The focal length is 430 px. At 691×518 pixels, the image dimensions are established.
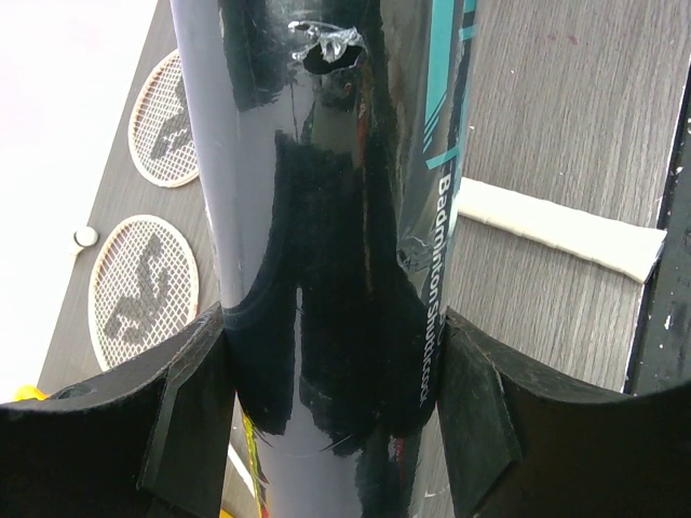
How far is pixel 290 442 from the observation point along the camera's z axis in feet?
0.385

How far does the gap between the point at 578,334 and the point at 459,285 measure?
8.2 centimetres

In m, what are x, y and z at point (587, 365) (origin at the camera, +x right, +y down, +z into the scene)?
(0.145, 0.062, 0.252)

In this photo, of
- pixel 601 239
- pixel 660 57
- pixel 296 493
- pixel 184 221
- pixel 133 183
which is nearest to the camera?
pixel 296 493

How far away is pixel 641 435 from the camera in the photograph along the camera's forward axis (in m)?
0.047

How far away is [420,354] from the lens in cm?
11.0

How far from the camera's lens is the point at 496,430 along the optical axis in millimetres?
82

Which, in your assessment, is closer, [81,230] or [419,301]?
[419,301]

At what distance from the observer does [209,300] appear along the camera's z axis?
448 mm

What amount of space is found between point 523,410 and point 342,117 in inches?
2.30

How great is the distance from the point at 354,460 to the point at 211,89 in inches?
3.94

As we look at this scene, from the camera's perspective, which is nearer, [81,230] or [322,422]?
[322,422]

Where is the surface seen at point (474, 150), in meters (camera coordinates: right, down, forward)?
(0.097, -0.084, 0.320)

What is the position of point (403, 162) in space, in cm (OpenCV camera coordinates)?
(1.1, -1.9, 8.1)

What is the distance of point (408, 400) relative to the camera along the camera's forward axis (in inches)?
4.51

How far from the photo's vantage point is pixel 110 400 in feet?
0.217

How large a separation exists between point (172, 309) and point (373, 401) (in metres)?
0.420

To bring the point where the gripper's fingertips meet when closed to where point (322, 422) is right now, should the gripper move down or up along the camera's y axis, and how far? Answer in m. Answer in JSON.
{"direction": "down", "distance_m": 0.024}

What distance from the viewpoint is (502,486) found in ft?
0.261

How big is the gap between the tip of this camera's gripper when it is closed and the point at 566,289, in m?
0.185

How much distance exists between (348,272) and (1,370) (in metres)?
0.740

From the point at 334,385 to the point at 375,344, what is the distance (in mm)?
15

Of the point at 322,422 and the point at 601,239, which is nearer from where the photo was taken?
the point at 322,422

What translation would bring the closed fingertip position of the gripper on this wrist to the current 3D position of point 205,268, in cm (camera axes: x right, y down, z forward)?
(-15.1, -1.1, 31.4)

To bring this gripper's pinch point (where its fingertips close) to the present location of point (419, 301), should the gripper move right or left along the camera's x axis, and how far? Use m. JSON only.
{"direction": "right", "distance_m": 0.021}

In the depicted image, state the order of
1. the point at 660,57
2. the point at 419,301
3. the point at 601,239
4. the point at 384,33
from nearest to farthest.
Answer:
the point at 384,33
the point at 419,301
the point at 601,239
the point at 660,57

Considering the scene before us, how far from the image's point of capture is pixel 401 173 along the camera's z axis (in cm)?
8.2
